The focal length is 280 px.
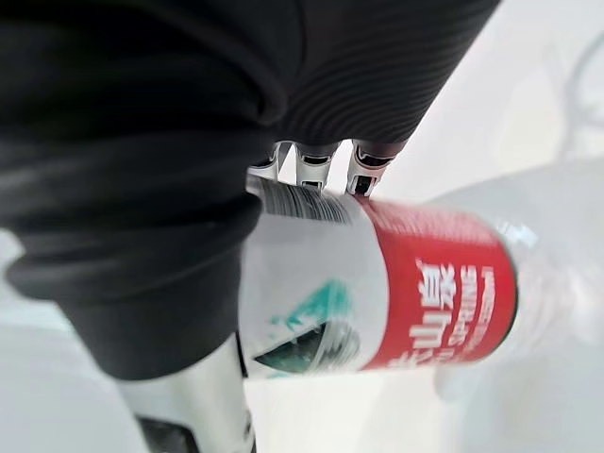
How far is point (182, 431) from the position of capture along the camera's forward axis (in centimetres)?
7.2

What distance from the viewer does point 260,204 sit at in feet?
0.218

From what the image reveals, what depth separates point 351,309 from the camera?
0.086 m

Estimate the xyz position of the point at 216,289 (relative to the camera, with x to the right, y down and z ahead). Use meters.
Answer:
(-0.017, 0.011, 0.063)

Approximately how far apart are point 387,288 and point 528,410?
0.325ft

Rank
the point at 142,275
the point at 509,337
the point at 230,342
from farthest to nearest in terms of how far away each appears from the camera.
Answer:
the point at 509,337 → the point at 230,342 → the point at 142,275

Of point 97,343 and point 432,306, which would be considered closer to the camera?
point 97,343

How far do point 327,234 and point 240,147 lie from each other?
0.044 metres

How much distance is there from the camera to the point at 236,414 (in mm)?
80

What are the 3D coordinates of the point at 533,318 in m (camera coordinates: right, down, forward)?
(0.101, 0.033, 0.119)

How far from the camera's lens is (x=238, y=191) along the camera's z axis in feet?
0.198

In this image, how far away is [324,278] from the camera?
83mm

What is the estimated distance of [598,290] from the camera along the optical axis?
0.117 meters

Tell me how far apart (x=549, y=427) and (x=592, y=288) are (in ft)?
0.199

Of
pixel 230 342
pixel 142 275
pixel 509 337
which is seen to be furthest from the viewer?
pixel 509 337

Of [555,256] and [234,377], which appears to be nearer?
[234,377]

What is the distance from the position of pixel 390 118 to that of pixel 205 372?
0.252 feet

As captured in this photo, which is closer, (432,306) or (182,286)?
(182,286)

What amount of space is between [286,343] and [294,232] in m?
0.032

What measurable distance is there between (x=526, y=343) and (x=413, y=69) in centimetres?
13.3

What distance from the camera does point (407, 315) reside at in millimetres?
93

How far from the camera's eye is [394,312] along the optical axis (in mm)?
91

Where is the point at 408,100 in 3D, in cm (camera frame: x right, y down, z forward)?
(2.6, -3.1, 6.4)
